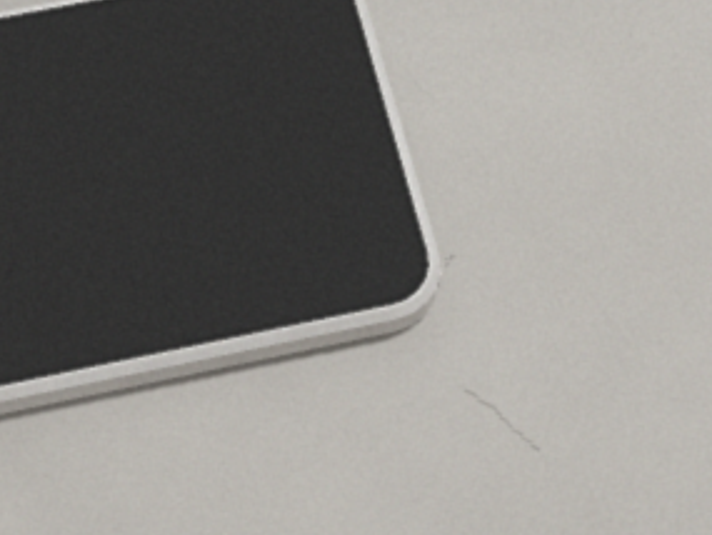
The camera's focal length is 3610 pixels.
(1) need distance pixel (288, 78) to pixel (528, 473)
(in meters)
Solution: 0.082 meters.
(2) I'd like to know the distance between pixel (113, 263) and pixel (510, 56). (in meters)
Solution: 0.084 meters.
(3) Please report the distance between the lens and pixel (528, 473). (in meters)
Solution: 0.608 meters.
